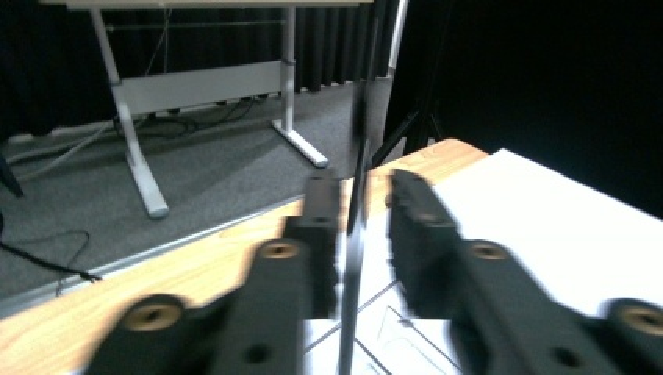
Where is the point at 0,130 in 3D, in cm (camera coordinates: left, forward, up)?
(153.4, 156.6, 26.7)

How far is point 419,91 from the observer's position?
1.415 meters

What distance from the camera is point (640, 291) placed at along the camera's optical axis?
35.5 cm

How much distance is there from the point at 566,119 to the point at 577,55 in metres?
0.159

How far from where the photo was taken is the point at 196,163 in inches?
63.36

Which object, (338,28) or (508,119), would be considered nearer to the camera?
(508,119)

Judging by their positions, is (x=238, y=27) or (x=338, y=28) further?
(x=338, y=28)

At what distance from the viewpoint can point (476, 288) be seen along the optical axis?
63 mm

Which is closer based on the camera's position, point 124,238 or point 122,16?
point 124,238

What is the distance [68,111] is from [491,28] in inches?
76.93

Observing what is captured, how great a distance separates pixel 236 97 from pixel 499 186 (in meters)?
1.407

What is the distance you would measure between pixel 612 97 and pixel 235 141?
5.088ft

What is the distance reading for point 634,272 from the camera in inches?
14.81

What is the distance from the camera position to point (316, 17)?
2118 millimetres

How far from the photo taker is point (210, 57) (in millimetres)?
1771

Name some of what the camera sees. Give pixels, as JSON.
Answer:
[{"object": "rod", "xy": [354, 258]}]

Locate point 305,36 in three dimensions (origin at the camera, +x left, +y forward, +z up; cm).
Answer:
(16.6, 216.5, 96.9)

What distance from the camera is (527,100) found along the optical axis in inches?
38.88
